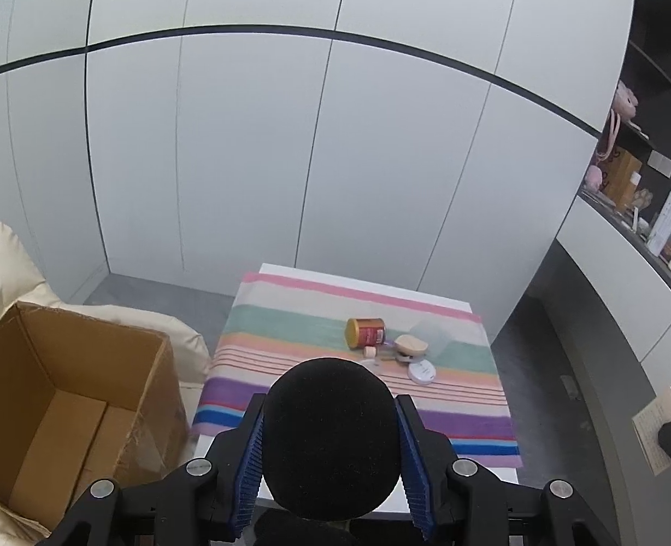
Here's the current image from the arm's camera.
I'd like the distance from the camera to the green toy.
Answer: No green toy in view, so I can't say.
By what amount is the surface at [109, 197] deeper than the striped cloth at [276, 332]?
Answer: Approximately 47.5 cm
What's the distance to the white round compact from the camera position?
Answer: Approximately 59.9 cm
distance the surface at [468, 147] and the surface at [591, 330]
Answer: Approximately 115.2 cm
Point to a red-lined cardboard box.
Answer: This photo doesn't show any red-lined cardboard box.
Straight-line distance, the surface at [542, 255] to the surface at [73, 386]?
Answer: Approximately 141.3 cm
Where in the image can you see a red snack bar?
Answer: The camera can't see the red snack bar from here.
